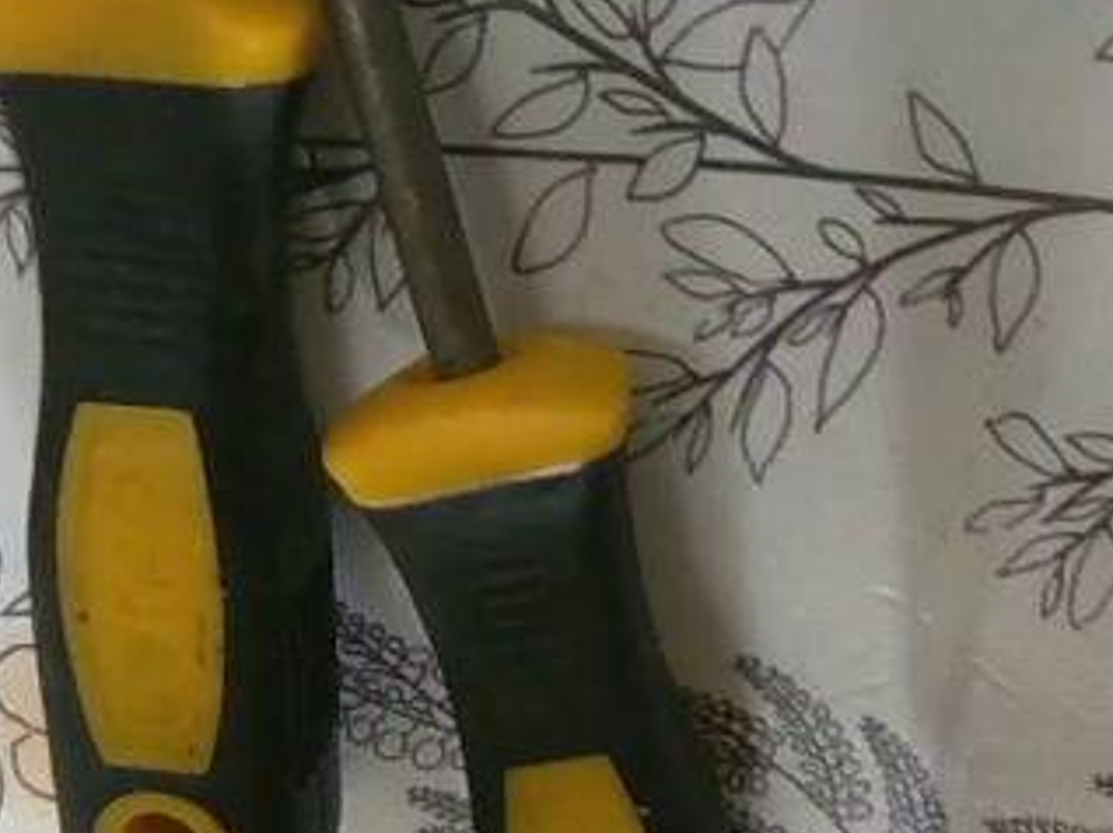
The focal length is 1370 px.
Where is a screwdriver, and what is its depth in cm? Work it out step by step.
Position in the image: (481, 460)
Edge pixels: (334, 424), (624, 354)
Size in the image = √((624 − 334)² + (424 − 354)²) = 298 px
Actual size ≈ 1.7 cm
Depth = focal length × actual size / size in the image = 1370 × 1.7 / 298 = 7.8 cm
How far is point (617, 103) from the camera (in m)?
0.076
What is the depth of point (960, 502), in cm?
8.4
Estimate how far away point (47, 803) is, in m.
0.097
